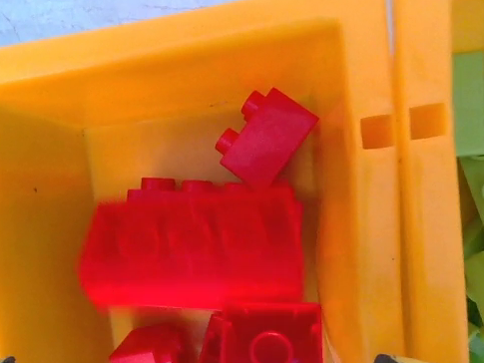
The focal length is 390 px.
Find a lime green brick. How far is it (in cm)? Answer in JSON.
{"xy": [468, 73], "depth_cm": 12.0}
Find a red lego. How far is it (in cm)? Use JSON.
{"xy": [257, 151], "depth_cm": 13.3}
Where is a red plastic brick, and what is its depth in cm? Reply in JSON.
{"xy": [151, 360], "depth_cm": 15.0}
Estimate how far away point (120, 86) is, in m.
0.118
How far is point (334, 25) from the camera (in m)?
0.087
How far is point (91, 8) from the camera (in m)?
0.175
